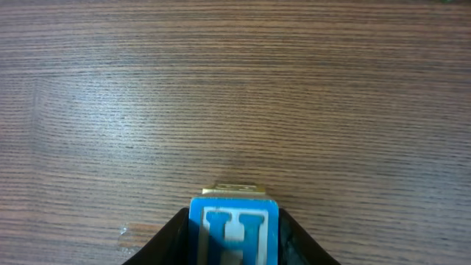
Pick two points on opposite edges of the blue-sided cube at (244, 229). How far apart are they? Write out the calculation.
True size ≈ 3.0 cm
Edges: (189, 229), (277, 229)
Size in pixels = 277 − 189 = 88 px
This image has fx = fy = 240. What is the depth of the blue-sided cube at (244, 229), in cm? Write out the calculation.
Distance from the camera = focal length × true size / size in pixels = 240 × 3.0 / 88 = 8.2 cm
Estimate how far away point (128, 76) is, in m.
0.150
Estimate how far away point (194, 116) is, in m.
0.145
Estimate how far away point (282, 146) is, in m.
0.139
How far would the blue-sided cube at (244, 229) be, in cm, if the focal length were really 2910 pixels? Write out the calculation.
Distance from the camera = focal length × true size / size in pixels = 2910 × 3.0 / 88 = 99.2 cm
